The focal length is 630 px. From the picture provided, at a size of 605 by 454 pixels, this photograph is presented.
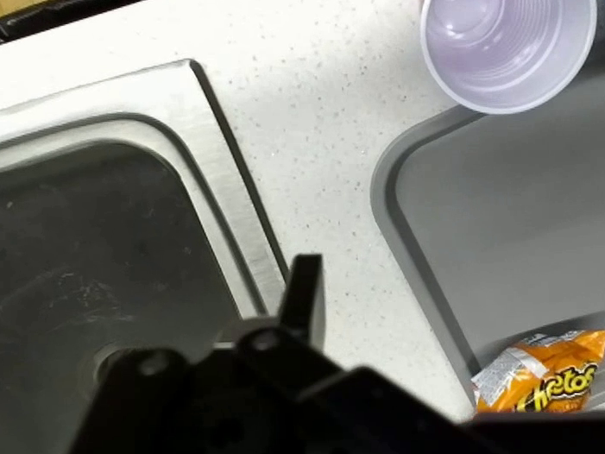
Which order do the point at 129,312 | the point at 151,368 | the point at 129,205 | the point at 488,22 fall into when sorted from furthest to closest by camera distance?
the point at 129,312 → the point at 129,205 → the point at 488,22 → the point at 151,368

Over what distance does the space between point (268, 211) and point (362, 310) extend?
0.112 metres

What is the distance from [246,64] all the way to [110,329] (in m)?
0.363

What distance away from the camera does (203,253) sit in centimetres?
50.5

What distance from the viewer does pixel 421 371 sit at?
1.755 feet

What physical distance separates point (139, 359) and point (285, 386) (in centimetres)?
2.6

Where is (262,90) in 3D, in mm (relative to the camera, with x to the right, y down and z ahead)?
(-27, -96, 448)

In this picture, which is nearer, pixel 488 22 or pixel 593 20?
pixel 593 20

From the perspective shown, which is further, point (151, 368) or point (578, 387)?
point (578, 387)

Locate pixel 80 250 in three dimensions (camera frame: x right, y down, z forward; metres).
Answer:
(-0.214, 0.023, 0.646)

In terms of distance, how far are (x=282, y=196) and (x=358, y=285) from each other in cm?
9.5

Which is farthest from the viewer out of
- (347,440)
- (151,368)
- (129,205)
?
(129,205)

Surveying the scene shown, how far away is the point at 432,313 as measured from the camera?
0.503 metres

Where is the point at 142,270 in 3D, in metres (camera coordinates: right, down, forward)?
(-0.156, 0.043, 0.650)

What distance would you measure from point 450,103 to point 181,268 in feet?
1.065

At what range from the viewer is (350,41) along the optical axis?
43.1 cm

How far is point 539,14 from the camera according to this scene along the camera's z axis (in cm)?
35.7

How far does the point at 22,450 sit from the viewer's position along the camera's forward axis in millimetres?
738

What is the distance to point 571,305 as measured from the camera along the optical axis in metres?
0.509

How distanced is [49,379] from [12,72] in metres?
0.382

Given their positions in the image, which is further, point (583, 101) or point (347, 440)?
point (583, 101)

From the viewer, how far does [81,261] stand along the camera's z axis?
0.652 m

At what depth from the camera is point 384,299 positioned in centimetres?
50.9
